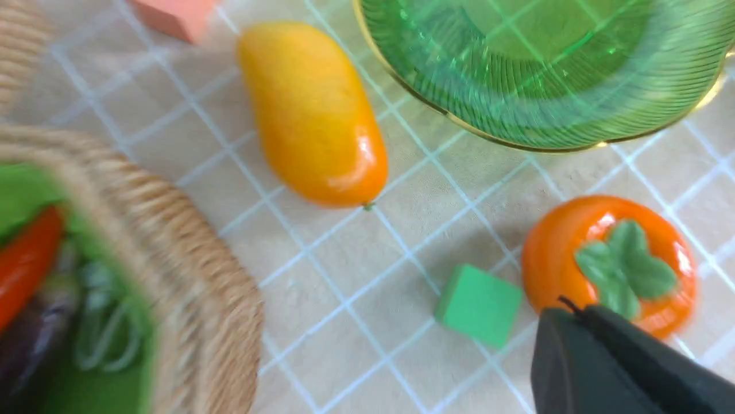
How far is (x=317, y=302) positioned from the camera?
312mm

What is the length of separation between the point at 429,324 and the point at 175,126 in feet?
0.661

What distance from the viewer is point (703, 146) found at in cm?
34.4

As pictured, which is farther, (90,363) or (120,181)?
(90,363)

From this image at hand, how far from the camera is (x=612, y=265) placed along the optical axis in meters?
0.262

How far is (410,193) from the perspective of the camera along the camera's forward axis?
32.8cm

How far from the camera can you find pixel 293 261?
1.037ft

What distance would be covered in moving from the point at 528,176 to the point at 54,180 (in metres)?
0.261

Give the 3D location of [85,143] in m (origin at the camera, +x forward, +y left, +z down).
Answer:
(0.190, 0.104, -0.025)

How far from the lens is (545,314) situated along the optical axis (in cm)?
11.2

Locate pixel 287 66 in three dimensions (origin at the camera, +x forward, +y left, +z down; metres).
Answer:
(0.272, 0.044, -0.077)

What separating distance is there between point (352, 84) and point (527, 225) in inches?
5.54

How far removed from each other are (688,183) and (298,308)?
262mm

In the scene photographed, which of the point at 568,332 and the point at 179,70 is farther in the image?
the point at 179,70

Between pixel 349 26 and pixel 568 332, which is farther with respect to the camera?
pixel 349 26

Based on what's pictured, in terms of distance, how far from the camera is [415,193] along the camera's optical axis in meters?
0.328

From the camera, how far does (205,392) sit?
173 mm
